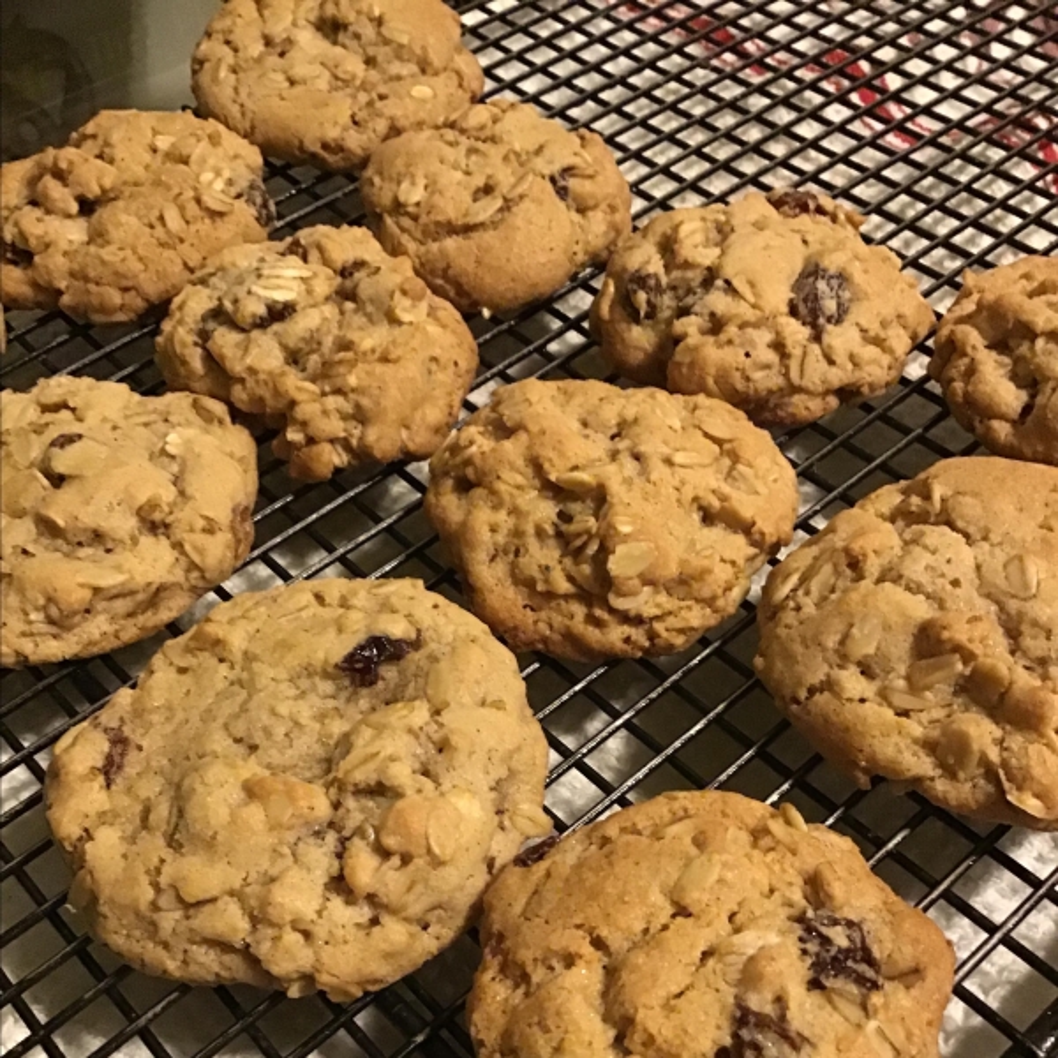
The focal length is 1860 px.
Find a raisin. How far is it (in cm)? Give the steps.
Position in the image: (762, 1035)
Endpoints: (732, 1035), (806, 1039)
Apparent size = √((806 − 732)² + (1039 − 1035)²) = 74 px
Real size ≈ 1.0 cm
Distance from the camera = focal length × real size / apparent size = 1860 × 1.0 / 74 = 25.1 cm
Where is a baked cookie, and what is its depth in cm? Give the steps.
Position in the image: (300, 789)
Endpoints: (74, 880), (526, 704)
Apparent size = √((526 − 74)² + (880 − 704)²) = 485 px
Real size ≈ 7.5 cm
Distance from the camera = focal length × real size / apparent size = 1860 × 7.5 / 485 = 28.8 cm
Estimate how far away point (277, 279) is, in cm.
35.2
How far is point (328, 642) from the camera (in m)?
0.303
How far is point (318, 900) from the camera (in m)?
0.277
